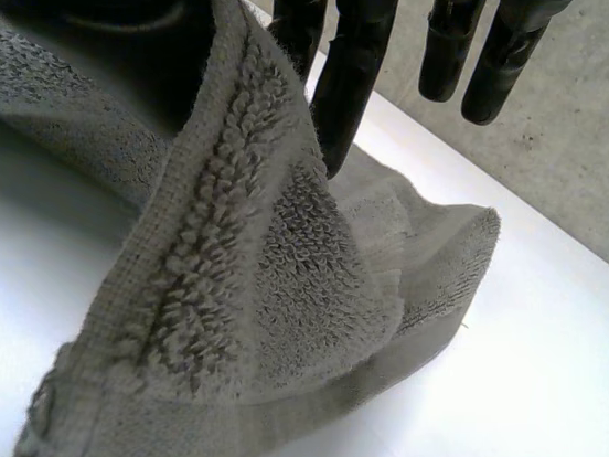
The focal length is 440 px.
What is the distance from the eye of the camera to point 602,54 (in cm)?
55.1

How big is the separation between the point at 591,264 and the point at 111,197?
57.9 centimetres

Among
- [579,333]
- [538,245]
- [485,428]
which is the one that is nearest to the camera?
[485,428]

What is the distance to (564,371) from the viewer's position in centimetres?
32.4

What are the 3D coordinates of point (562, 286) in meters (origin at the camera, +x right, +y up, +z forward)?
(0.270, -0.061, 0.451)

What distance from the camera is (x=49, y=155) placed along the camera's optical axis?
24.1cm

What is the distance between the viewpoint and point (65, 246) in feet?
0.682

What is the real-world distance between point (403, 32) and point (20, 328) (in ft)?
2.311

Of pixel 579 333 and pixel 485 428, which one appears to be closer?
pixel 485 428

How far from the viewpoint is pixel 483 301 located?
1.145 ft

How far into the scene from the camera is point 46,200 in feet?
0.725

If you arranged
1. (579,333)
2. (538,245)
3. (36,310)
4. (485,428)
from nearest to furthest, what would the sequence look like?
1. (36,310)
2. (485,428)
3. (579,333)
4. (538,245)

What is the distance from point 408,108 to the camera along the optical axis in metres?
0.730

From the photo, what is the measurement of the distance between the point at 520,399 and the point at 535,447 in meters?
0.032

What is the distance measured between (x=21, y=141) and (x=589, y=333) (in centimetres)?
46.8

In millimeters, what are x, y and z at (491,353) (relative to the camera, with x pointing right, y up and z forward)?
(128, -86, 298)

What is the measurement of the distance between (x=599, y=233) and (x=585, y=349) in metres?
0.303

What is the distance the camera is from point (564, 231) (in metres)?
0.620

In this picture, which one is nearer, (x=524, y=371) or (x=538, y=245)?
(x=524, y=371)

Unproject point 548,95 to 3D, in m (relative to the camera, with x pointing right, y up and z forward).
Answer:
(0.345, 0.188, 0.599)

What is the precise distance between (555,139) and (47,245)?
0.637m

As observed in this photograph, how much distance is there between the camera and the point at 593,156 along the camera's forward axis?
0.581m

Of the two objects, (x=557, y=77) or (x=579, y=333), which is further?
(x=557, y=77)
